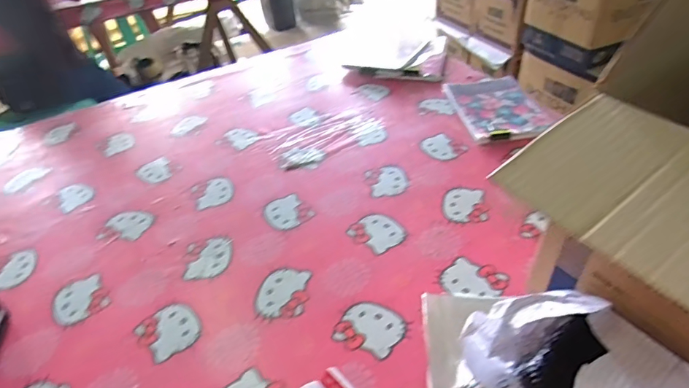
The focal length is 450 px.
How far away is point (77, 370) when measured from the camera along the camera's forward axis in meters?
0.56

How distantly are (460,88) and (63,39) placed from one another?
1319 mm

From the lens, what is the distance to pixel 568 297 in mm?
449

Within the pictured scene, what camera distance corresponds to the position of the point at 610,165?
12.86 inches

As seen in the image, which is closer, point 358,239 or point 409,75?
point 358,239

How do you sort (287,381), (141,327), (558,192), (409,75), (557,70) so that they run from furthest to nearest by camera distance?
(557,70), (409,75), (141,327), (287,381), (558,192)

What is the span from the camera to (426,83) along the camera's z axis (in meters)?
1.04

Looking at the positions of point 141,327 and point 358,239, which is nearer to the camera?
point 141,327

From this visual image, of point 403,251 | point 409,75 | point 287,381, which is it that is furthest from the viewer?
point 409,75

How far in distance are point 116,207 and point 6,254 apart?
17.4 cm

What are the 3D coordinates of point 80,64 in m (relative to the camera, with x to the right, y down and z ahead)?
(-0.906, -0.445, 1.558)

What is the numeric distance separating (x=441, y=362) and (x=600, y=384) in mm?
175

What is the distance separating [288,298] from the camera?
614mm

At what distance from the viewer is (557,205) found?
1.025 ft

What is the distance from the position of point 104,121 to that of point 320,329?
758 millimetres

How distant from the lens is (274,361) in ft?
1.79

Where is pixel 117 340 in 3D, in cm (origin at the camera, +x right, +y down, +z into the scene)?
(-29.2, 18.9, 58.3)

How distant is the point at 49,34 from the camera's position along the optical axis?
147.2cm

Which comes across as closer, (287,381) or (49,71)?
(287,381)

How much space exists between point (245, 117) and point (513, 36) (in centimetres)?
149.3

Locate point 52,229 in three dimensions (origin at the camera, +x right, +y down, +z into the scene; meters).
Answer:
(-0.485, 0.059, 0.755)

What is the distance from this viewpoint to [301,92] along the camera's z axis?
104.0cm

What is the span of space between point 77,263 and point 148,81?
179.1cm
